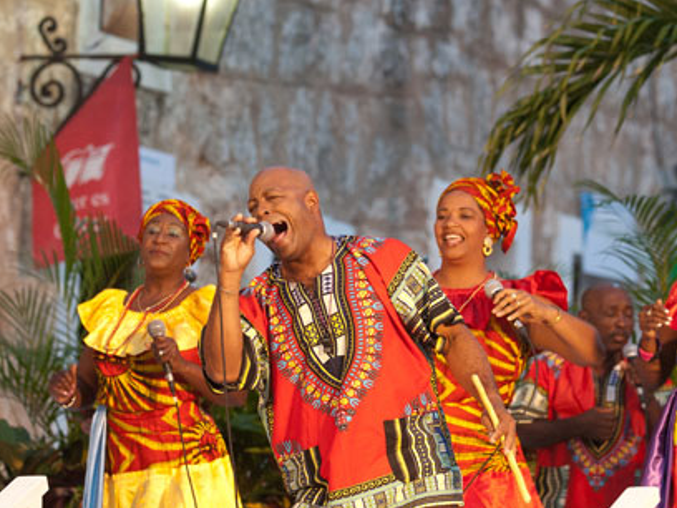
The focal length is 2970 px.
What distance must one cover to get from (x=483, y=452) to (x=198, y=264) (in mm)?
9477

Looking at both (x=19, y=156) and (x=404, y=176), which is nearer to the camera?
(x=19, y=156)

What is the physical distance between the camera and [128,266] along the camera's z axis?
45.3 feet

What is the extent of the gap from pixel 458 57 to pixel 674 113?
6.45 m

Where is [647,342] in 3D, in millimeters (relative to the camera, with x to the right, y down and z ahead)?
(1108, 318, 10639)

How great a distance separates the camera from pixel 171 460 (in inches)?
408

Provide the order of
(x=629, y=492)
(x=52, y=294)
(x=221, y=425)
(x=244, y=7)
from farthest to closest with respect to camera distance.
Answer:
(x=244, y=7) → (x=52, y=294) → (x=221, y=425) → (x=629, y=492)

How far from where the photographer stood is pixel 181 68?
16339mm

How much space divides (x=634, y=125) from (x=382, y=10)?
6730 millimetres

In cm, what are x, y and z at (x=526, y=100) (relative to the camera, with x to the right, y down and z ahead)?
(97, -79, 1536)

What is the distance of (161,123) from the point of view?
18.2 metres

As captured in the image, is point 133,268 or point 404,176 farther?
point 404,176

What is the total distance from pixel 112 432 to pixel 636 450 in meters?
2.78

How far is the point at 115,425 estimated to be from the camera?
10.5 m

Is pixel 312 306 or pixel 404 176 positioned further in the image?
pixel 404 176

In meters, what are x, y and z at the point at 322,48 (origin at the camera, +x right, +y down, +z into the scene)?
(-0.11, -1.44, 20.83)

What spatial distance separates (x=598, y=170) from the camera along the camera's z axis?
26608 mm

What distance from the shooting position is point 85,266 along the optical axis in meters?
13.7

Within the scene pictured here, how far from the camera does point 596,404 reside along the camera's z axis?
12.1 m

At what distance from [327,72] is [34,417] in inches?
290

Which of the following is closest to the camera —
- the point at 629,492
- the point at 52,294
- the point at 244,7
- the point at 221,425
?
the point at 629,492

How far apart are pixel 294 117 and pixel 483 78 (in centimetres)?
361

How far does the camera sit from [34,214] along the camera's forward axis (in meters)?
16.2
